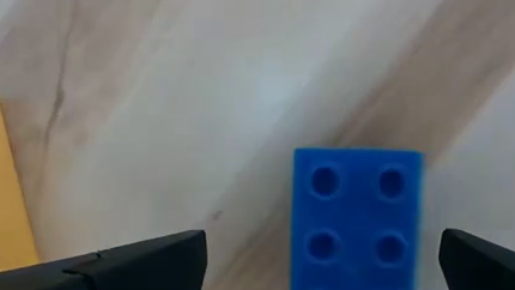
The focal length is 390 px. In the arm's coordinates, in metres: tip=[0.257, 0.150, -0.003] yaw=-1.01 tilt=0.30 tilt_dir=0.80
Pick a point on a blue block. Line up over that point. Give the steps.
Blue block: pixel (356, 183)
Where the gripper would land: (322, 248)
Gap right in the picture ≈ 0.009 m
Gap up in the picture ≈ 0.018 m
Picture right, in the arm's axes = (cos(yaw), sin(yaw)) = (cos(-1.01), sin(-1.01)) = (0.532, -0.847)
Picture up, in the arm's axes = (-sin(yaw), cos(yaw)) = (0.847, 0.532)
Move = gap right * picture right + gap up * picture up = 0.009 * (0.532, -0.847) + 0.018 * (0.847, 0.532) = (0.020, 0.002) m
Goal = tip + move = (0.257, 0.150) + (0.020, 0.002) = (0.277, 0.152) m
Distance to move = sqrt(0.020^2 + 0.002^2) = 0.02010 m
Lined up before the move (within 0.02 m)? 0.02010 >= 0.02, so no
